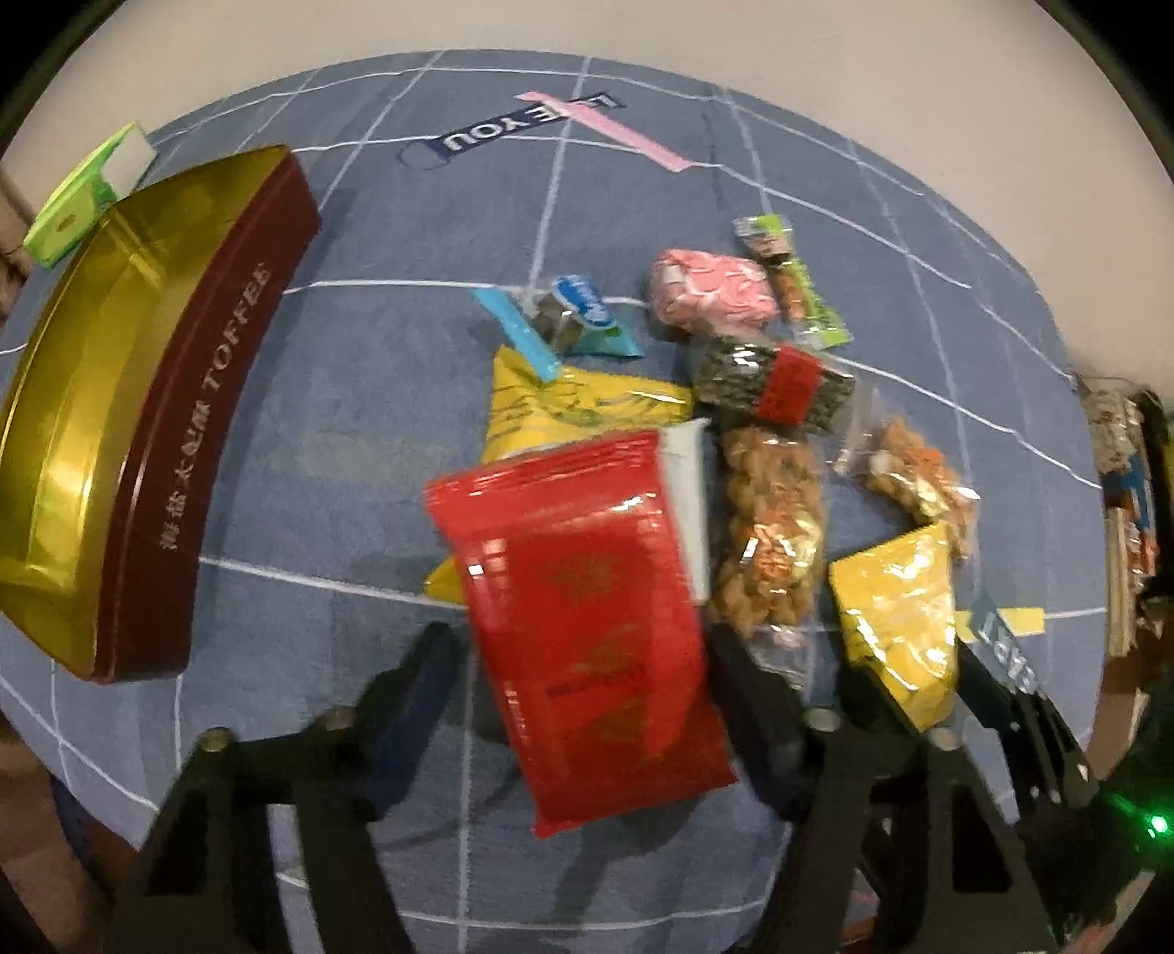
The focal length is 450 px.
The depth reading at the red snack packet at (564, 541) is 99 mm.
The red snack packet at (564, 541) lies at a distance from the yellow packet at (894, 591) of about 140 mm.
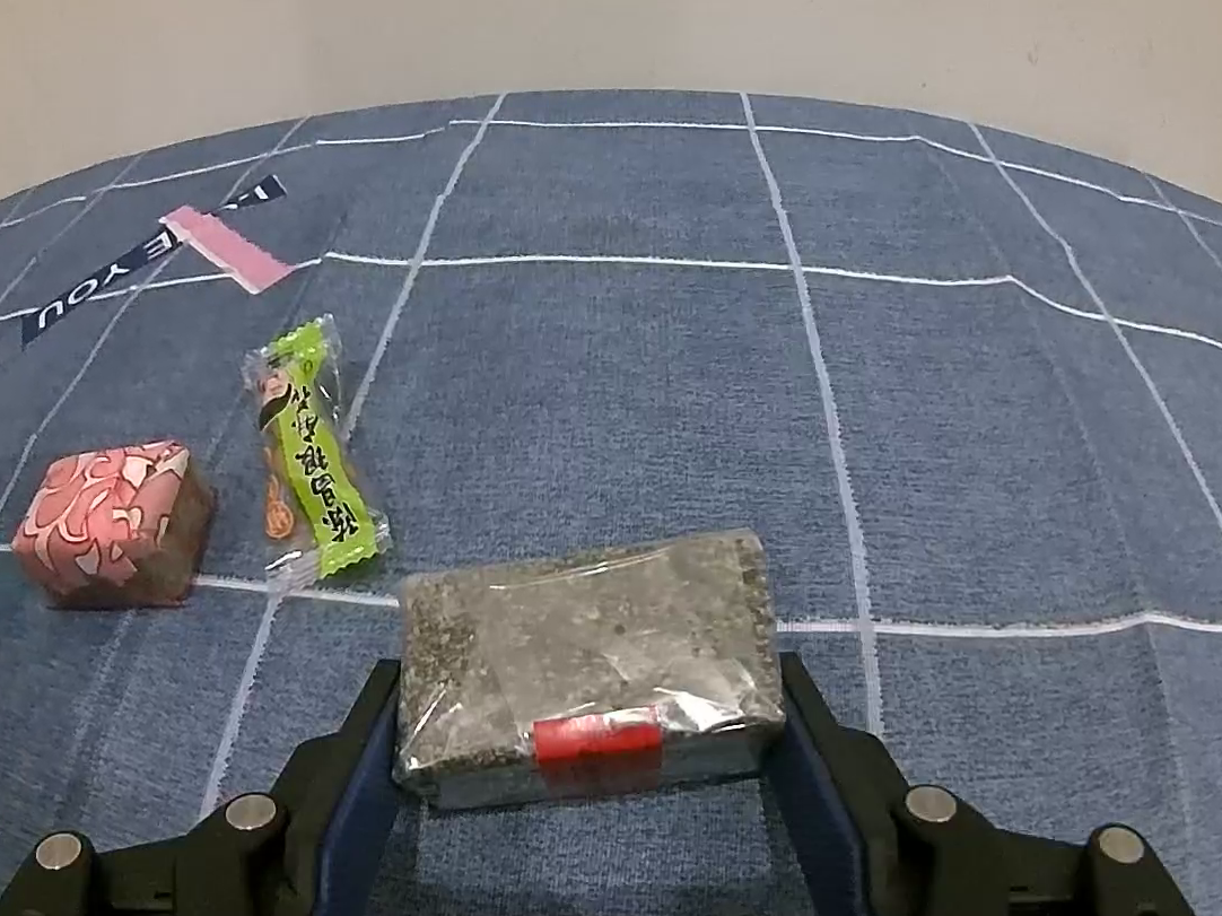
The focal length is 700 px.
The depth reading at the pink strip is 235 mm.
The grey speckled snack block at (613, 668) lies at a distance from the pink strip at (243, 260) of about 224 mm.
